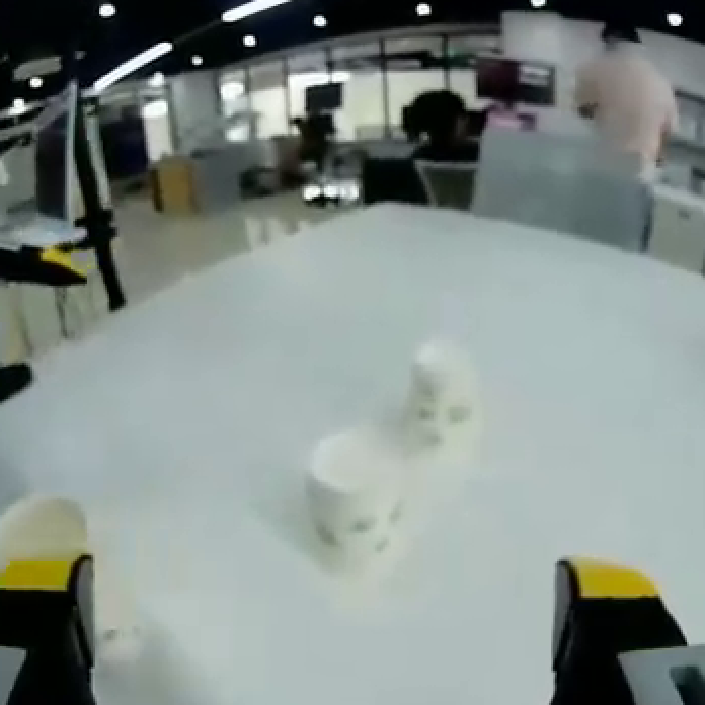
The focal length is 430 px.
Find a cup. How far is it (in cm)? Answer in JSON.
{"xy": [353, 473], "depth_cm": 23.6}
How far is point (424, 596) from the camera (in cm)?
24.3
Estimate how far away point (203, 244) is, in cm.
393.0
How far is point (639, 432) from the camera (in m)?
0.338
